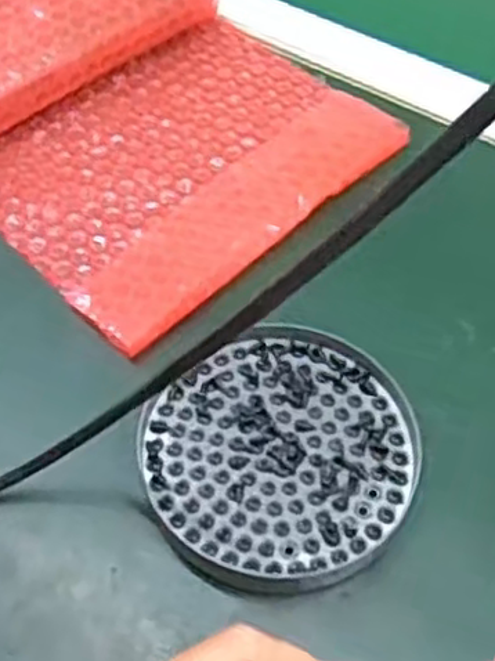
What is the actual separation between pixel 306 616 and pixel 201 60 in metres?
0.329

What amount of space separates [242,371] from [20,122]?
0.203 m

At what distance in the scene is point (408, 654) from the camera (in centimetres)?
33.5

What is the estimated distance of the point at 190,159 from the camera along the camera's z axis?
475 millimetres

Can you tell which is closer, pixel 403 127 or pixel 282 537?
pixel 282 537

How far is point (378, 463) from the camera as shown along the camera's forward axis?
0.366 m

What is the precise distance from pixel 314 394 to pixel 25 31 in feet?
0.868

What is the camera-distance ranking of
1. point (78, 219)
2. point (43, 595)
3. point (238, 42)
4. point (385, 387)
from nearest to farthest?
point (43, 595)
point (385, 387)
point (78, 219)
point (238, 42)

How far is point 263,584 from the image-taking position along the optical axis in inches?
13.31

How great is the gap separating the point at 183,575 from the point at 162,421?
0.065 meters

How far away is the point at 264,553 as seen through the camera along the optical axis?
343mm

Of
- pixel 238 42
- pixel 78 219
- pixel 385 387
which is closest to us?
pixel 385 387

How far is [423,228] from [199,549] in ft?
0.687

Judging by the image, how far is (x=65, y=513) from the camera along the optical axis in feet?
1.198

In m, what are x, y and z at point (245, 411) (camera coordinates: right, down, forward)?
(-0.001, 0.035, 0.378)

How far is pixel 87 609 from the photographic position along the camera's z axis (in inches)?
13.35

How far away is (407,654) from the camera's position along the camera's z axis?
1.099 ft

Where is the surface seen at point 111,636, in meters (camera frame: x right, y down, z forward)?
(-0.053, 0.118, 0.333)

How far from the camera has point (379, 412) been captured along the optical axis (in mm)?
380

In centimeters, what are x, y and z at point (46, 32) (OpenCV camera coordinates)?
(-11.1, -16.4, 47.6)

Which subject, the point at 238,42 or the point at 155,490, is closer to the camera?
the point at 155,490

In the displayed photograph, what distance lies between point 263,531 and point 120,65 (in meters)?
0.293

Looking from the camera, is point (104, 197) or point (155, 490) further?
point (104, 197)
